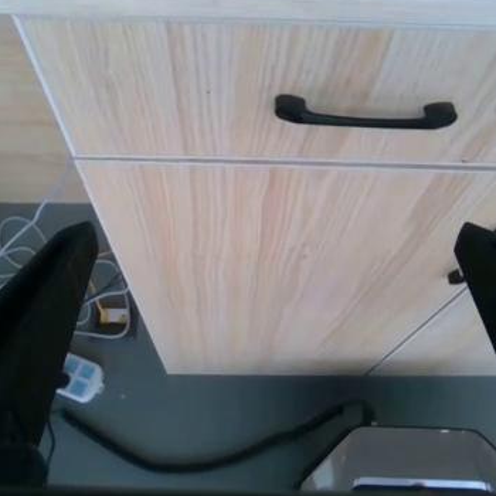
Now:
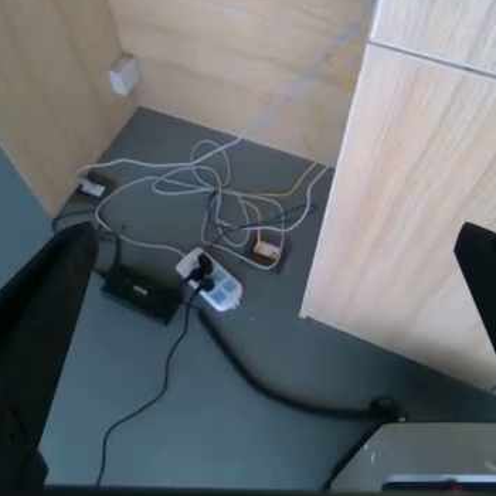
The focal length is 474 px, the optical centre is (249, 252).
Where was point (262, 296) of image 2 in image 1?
[125, 368]
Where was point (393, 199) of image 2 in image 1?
[192, 273]
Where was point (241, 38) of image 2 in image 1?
out of view
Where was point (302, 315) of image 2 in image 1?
[170, 372]
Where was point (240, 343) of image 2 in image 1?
[117, 428]
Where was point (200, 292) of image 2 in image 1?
[56, 391]
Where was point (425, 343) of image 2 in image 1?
[293, 362]
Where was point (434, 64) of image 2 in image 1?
[155, 163]
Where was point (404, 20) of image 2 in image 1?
[98, 132]
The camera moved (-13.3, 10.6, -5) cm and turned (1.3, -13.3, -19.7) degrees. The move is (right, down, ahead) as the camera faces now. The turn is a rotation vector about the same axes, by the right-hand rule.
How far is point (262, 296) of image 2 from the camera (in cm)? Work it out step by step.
In image 1: (125, 368)
Lens distortion: small
Corrected for the turn = (125, 368) rotated by (-1.3, 13.3, 19.7) degrees = (203, 346)
Shift in x = 203 - 262 = -59 px
Pixels from centre = 203 - 249 = -46 px
Depth = (focal length * move right - pixels from centre * move ahead) / shift = (474 * (-13.3) - (-46) * (-5)) / (-59) = (-6304.2 - 230) / (-59) = -6534.2 / (-59) = 110.7 cm
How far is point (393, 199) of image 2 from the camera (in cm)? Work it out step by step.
In image 1: (192, 273)
Lens distortion: small
Corrected for the turn = (192, 273) rotated by (-1.3, 13.3, 19.7) degrees = (295, 282)
Shift in x = 295 - 393 = -98 px
Pixels from centre = 295 - 249 = 46 px
Depth = (focal length * move right - pixels from centre * move ahead) / shift = (474 * (-13.3) - 46 * (-5)) / (-98) = (-6304.2 - (-230)) / (-98) = -6074.2 / (-98) = 62.0 cm
